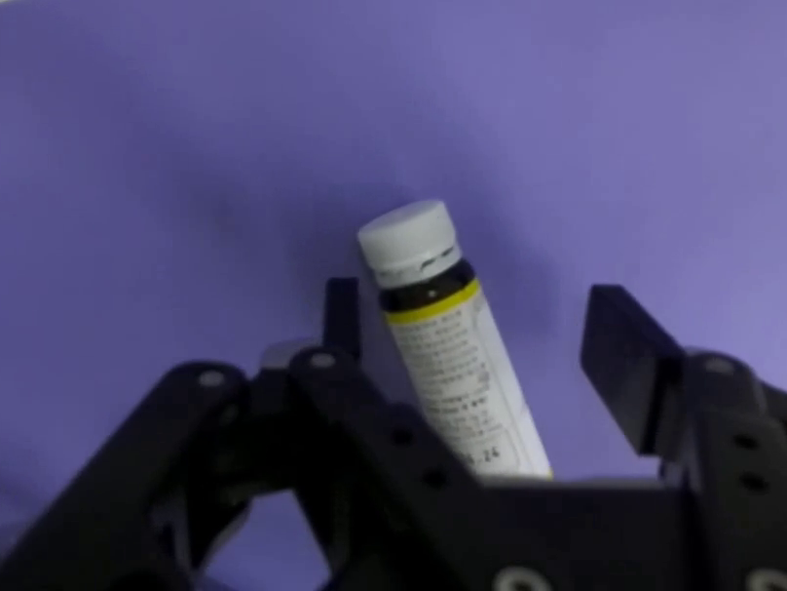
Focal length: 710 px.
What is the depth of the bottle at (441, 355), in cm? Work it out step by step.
Real span ≈ 2.3 cm
Opposite edges: (407, 369), (499, 333)
Apparent span = √((499 - 407)² + (369 - 333)²) = 99 px
Depth = focal length · real span / apparent span = 710 · 2.3 / 99 = 16.5 cm
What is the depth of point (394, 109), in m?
0.17
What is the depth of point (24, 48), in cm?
17.4
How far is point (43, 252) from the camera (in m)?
0.18
